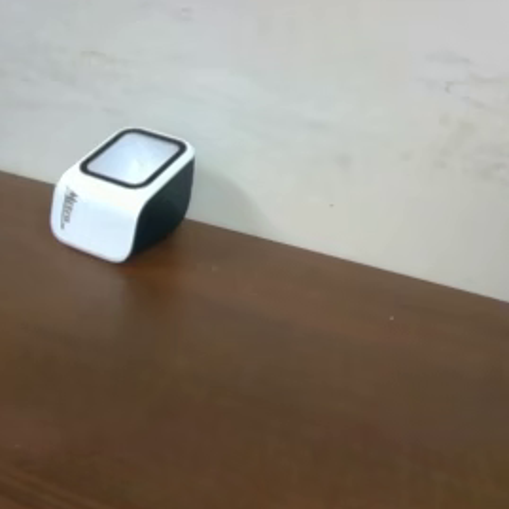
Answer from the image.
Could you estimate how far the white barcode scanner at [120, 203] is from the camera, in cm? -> Around 53 cm.
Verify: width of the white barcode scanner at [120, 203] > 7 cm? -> Yes.
